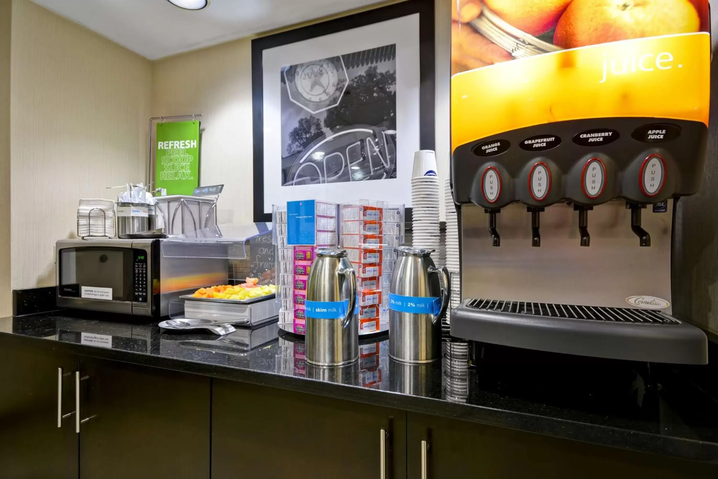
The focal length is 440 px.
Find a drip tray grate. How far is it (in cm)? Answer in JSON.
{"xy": [574, 312], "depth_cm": 87.9}
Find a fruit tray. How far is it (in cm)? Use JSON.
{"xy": [229, 301], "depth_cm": 147.3}
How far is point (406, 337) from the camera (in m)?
1.111
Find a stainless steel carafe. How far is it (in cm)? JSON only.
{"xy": [416, 307], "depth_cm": 109.2}
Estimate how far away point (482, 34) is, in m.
0.930
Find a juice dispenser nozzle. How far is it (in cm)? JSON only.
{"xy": [637, 223], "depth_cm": 85.4}
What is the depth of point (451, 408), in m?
0.869
